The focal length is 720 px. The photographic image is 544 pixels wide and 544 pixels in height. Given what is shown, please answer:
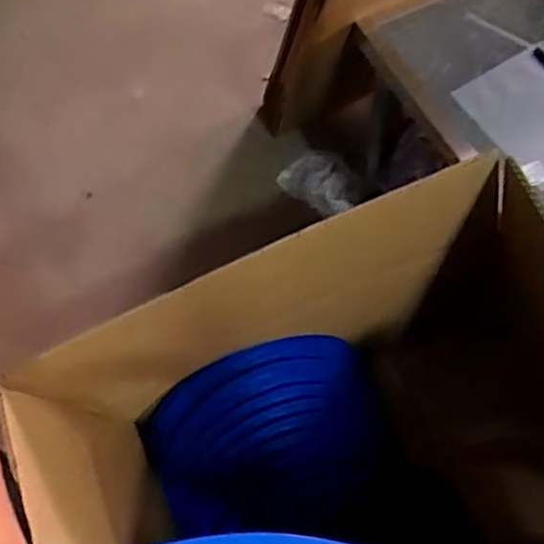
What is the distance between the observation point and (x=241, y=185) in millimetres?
1373

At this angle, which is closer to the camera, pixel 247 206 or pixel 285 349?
pixel 285 349

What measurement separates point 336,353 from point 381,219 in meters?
0.300

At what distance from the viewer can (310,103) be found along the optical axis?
4.221ft

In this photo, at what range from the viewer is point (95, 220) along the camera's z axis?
1378 mm

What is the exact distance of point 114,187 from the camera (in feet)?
4.579

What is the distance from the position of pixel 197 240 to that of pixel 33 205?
1.242 ft

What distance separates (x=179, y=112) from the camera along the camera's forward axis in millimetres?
1507

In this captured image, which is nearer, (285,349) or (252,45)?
(285,349)

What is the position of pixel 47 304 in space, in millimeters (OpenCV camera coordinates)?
(-418, 61, 1344)

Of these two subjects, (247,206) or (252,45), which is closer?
(247,206)

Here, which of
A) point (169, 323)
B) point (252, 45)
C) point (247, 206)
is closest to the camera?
point (169, 323)

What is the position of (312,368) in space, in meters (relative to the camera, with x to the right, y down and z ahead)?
(0.052, 0.124, 0.922)

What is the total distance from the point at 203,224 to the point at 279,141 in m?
0.230

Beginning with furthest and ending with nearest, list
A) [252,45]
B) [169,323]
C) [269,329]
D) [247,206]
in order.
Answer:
[252,45] > [247,206] > [269,329] > [169,323]

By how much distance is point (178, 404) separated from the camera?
3.088ft

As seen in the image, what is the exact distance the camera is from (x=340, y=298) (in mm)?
875

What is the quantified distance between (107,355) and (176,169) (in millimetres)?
732

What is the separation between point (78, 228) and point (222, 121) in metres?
0.356

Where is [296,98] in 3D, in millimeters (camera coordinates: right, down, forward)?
(44, -312, 1299)

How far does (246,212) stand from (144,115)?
0.368 metres

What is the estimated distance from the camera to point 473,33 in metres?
0.955

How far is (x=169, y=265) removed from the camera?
4.274 ft
